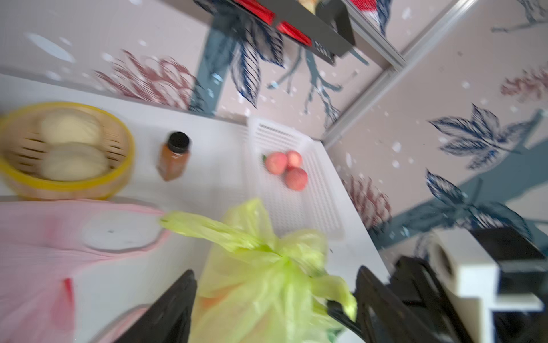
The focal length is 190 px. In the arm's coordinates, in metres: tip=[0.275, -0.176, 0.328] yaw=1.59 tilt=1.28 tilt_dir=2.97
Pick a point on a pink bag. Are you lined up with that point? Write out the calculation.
Pink bag: at (44, 251)
Spot straight below the gripper: (160, 332)
Gap right in the image ≈ -0.180 m
Gap up in the image ≈ 0.073 m
Image right, in the arm's axes = (cos(yaw), sin(yaw)) = (cos(1.59), sin(1.59)) = (-0.019, 1.000)
Image up, in the arm's axes = (-sin(yaw), cos(yaw)) = (-1.000, -0.019)
Move = gap right · image right + gap up · image up = -0.180 · (-0.019, 1.000) + 0.073 · (-1.000, -0.019) = (-0.070, -0.181) m
New position = tip + move = (0.275, -0.176) + (-0.070, -0.181) = (0.205, -0.357) m
Distance to move = √((-0.070)² + (-0.181)²) = 0.194 m
Lined up (within 0.02 m)? 0.194 ≥ 0.02, so no
